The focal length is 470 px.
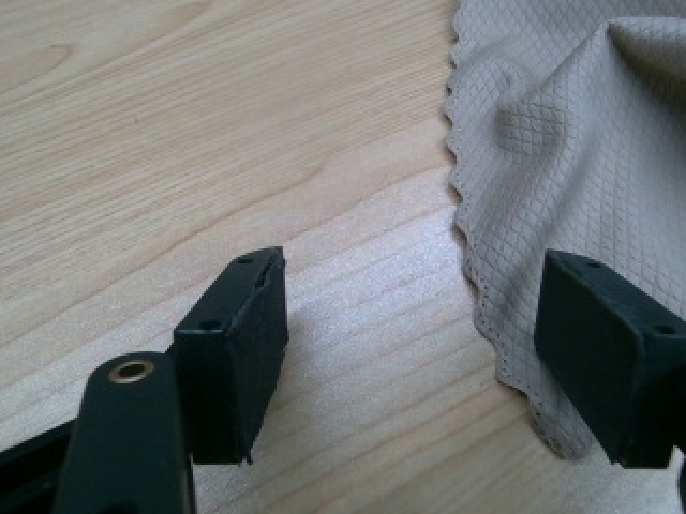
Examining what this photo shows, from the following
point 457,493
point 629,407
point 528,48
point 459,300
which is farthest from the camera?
point 528,48

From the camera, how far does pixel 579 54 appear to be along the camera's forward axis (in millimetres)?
121

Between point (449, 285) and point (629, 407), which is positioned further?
point (449, 285)

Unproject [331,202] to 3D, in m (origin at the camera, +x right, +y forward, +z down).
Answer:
(-0.003, 0.128, -0.015)

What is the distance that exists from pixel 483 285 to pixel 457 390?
2.4 cm

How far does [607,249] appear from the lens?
9.9 cm

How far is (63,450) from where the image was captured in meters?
0.063

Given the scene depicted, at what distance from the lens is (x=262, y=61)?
160mm

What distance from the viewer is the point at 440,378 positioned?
0.336 ft

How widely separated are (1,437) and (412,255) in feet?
0.324

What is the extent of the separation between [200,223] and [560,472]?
0.103 m

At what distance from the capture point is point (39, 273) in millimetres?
120

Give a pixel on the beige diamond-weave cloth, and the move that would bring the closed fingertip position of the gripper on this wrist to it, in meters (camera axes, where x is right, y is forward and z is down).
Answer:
(663, 138), offset (0.068, 0.004, -0.039)

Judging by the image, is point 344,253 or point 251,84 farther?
point 251,84

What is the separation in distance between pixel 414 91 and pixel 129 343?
111 mm

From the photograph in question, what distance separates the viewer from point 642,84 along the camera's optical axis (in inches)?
4.78

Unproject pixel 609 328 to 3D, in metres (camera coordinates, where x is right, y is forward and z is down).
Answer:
(0.041, 0.069, 0.011)

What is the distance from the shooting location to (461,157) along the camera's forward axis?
130 millimetres
